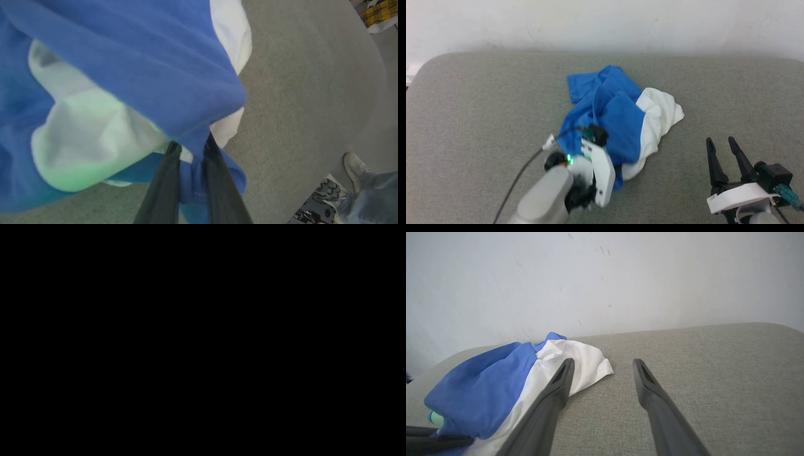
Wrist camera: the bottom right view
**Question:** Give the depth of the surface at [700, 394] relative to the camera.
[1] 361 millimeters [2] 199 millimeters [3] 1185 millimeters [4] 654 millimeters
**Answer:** 2

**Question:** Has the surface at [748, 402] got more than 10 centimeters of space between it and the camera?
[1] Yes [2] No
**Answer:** 1

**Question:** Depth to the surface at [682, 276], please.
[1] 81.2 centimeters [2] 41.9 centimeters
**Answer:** 2

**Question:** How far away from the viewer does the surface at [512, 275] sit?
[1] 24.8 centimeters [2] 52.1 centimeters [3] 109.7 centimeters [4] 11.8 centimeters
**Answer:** 2

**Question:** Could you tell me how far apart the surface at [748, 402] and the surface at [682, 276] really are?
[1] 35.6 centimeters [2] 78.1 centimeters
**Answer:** 1

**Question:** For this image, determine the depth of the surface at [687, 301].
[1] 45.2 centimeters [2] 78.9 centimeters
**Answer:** 1

